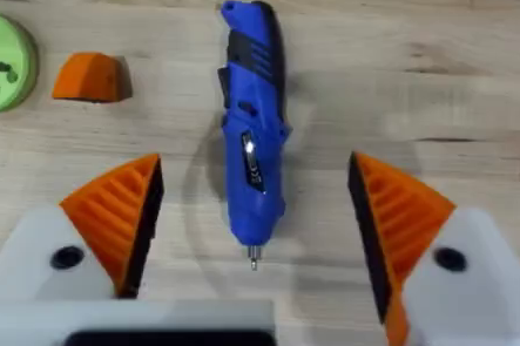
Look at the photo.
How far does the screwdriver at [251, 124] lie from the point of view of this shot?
About 0.345 m from the camera.
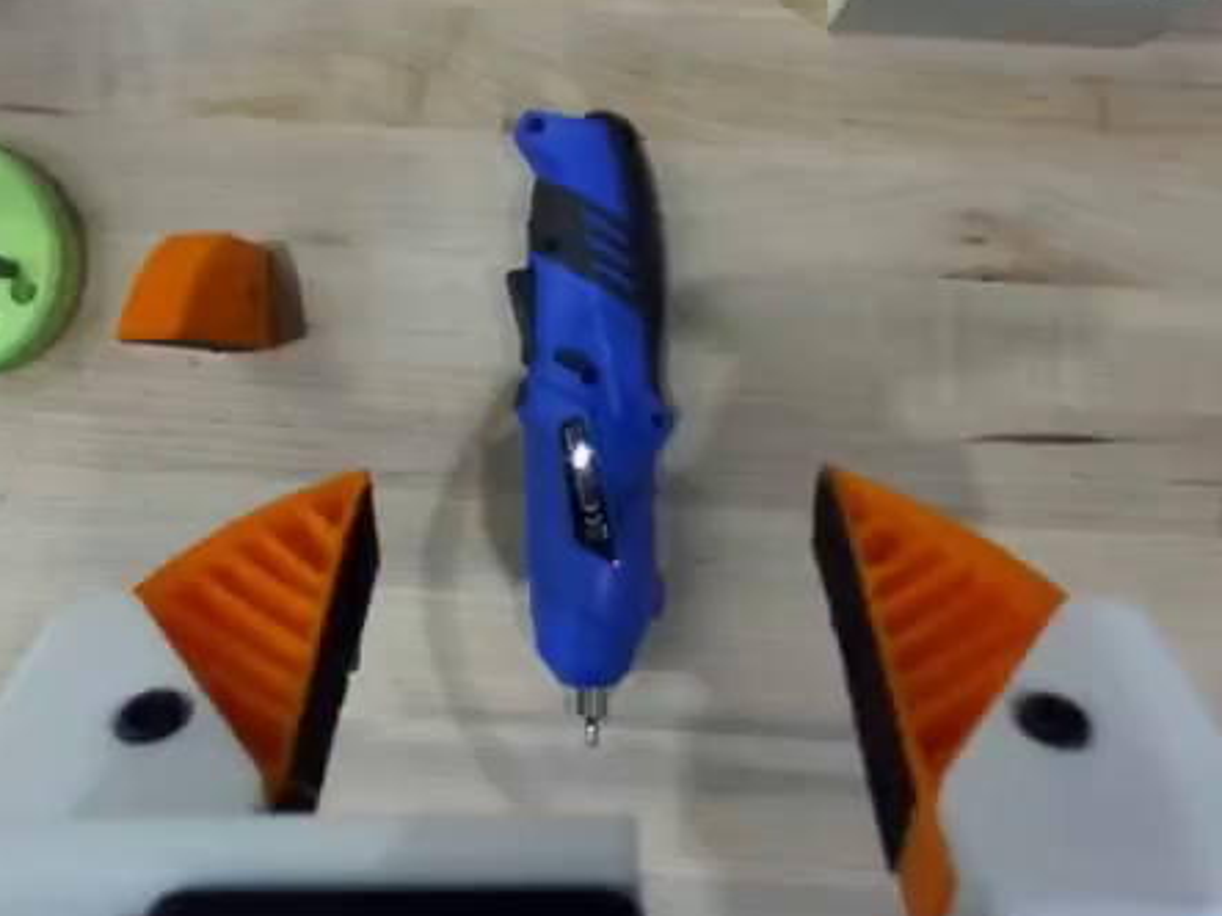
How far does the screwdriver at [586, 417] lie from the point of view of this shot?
About 0.345 m from the camera.
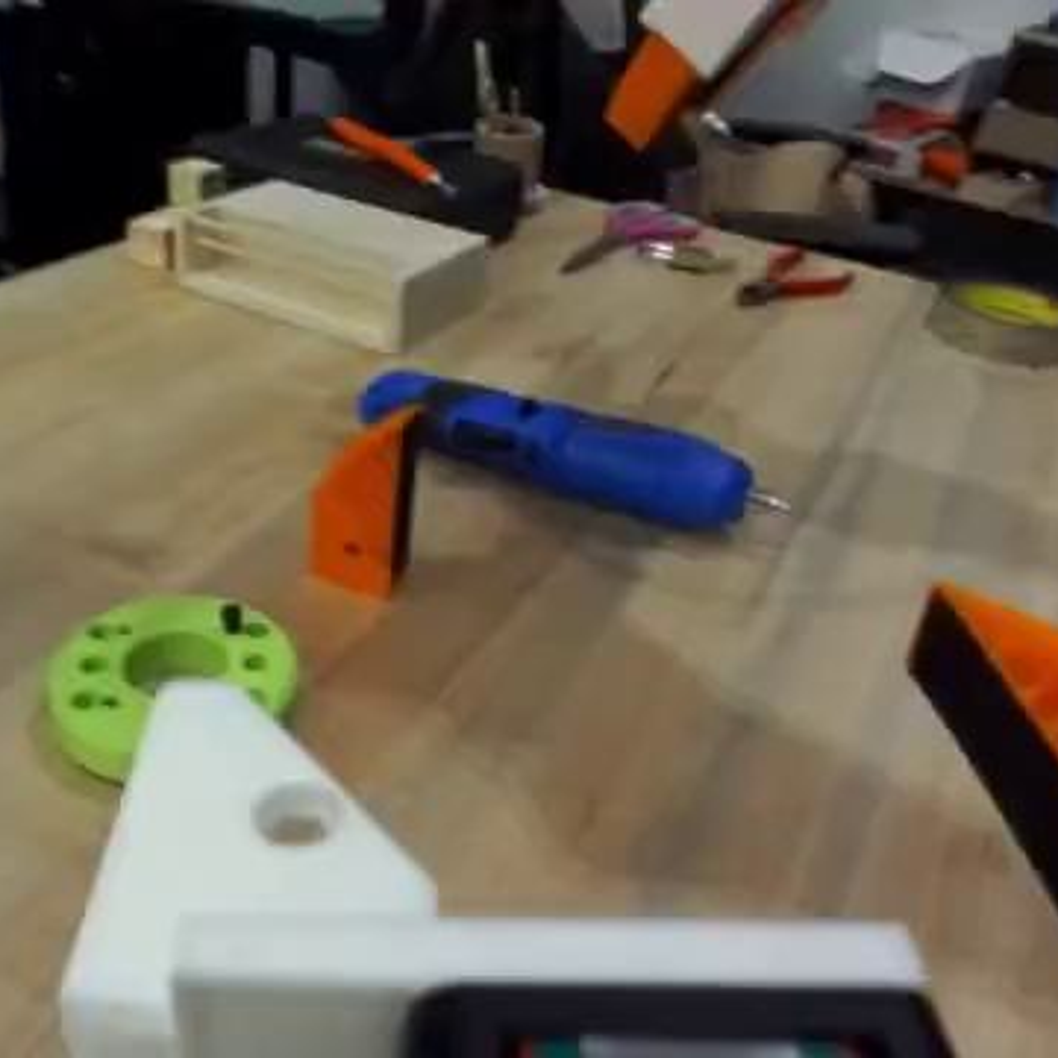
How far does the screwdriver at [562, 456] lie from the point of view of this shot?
About 0.526 m from the camera.
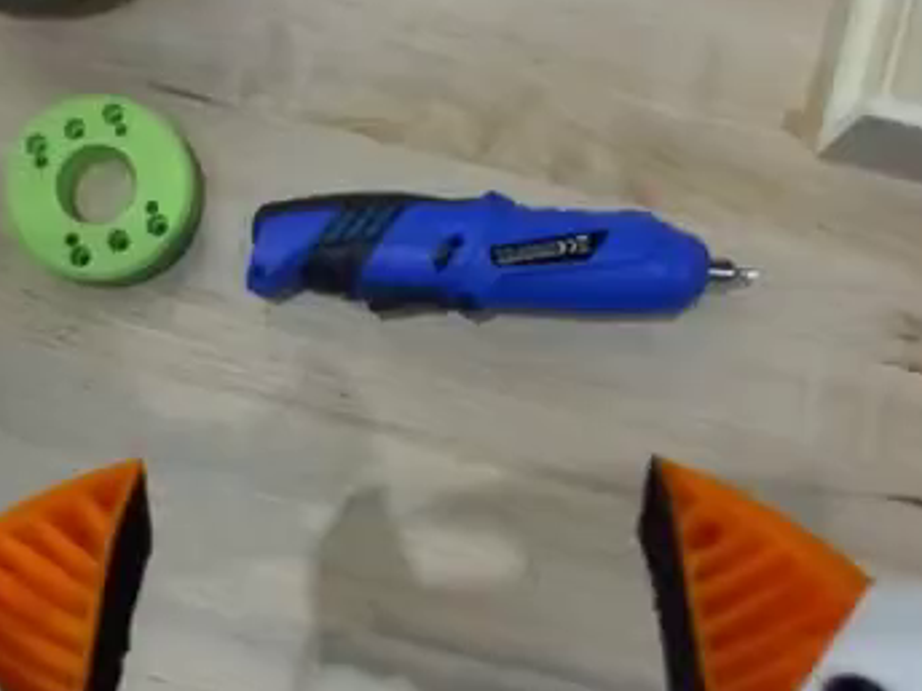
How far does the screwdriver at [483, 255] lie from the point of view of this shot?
About 0.423 m from the camera.
